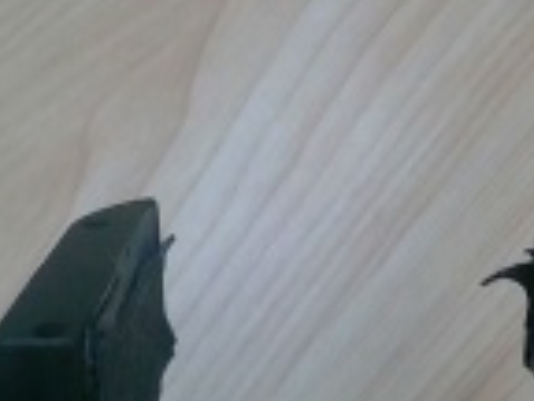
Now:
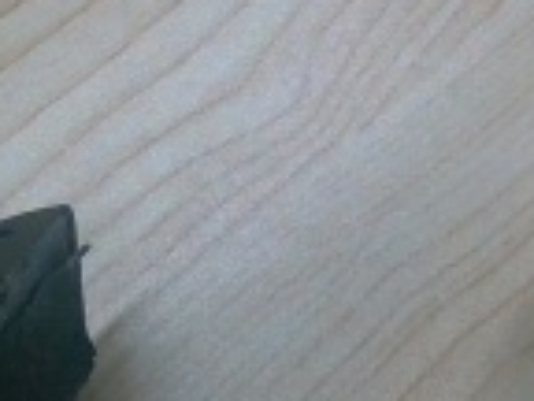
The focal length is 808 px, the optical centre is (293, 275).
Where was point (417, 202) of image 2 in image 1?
out of view
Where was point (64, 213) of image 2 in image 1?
on the gripper
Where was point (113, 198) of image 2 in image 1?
out of view
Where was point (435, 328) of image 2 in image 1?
out of view
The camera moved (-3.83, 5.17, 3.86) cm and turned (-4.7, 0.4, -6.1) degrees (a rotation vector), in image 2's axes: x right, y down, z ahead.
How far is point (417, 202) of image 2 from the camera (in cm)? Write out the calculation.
In image 1: out of view, so can't triangulate
Estimated depth ≈ 11.9 cm
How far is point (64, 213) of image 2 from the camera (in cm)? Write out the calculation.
In image 1: it moves with the camera, so can't triangulate
Estimated depth ≈ 8.7 cm
